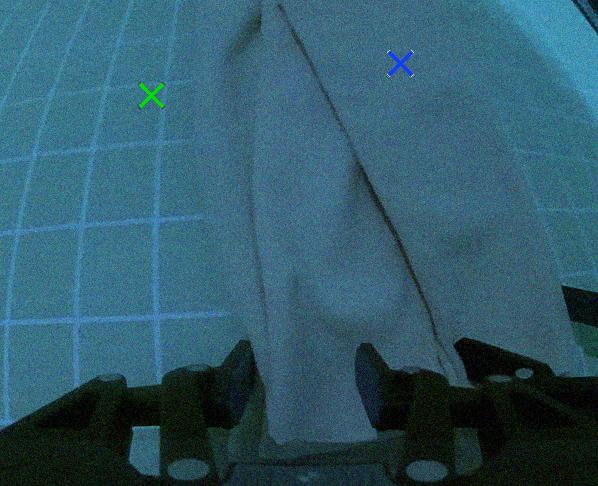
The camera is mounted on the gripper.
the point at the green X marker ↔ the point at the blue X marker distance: 15.6 cm
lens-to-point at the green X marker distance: 21.5 cm
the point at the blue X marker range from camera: 24.0 cm
